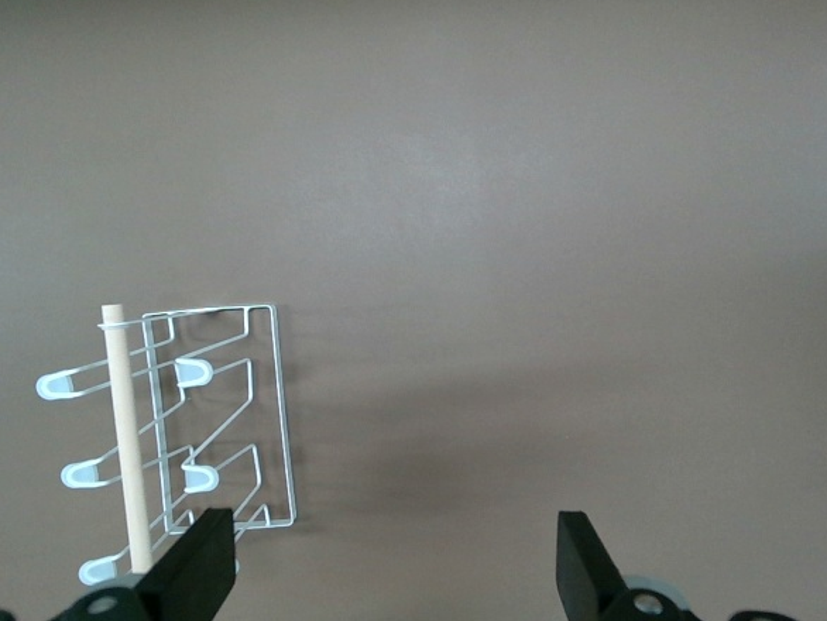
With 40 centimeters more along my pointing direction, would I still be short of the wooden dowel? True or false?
false
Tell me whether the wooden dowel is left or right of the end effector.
Confirmed: left.
